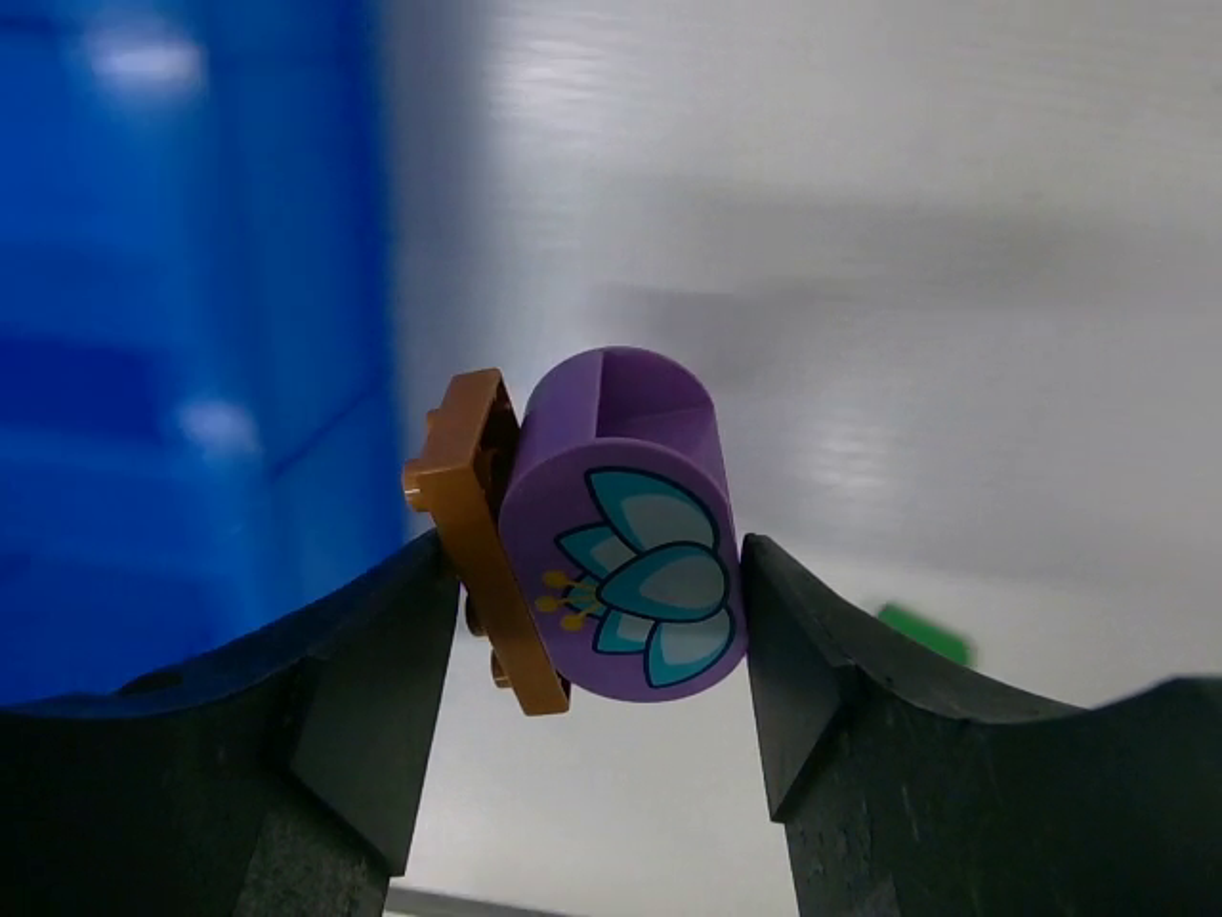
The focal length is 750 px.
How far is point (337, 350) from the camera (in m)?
0.177
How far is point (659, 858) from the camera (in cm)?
30.2
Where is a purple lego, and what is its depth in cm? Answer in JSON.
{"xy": [617, 524], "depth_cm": 12.0}
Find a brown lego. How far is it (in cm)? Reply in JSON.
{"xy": [455, 482], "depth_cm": 11.7}
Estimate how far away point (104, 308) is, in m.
0.204
